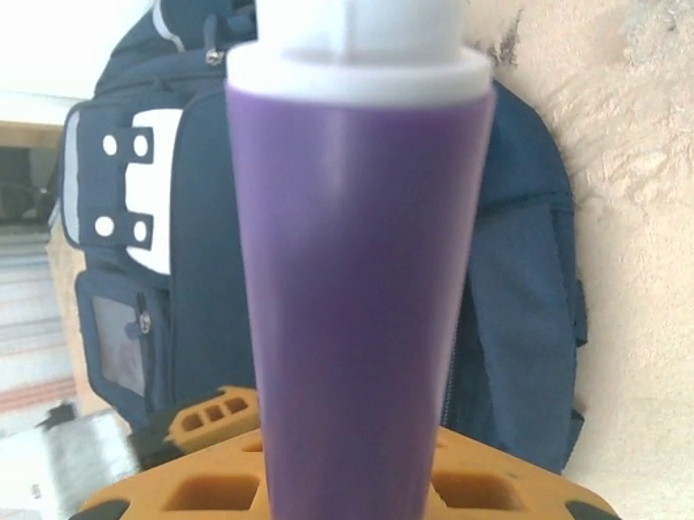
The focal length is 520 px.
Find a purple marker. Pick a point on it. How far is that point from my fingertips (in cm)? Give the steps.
Where the fingertips would meet: at (347, 441), depth ≈ 9.4 cm
Purple marker: at (362, 102), depth ≈ 3.6 cm
Ahead = object depth − fingertip depth = 3.6 − 9.4 = -5.8 cm
Right of the fingertips ≈ 0.1 cm
Down from the fingertips ≈ -4.5 cm
Distance = √(ahead² + right² + down²) = √((-5.8)² + 0.1² + (-4.5)²) = 7.3 cm
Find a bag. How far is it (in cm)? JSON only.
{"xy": [150, 216], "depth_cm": 35.4}
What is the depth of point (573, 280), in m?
0.210
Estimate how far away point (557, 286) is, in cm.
20.1
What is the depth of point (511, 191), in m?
0.207
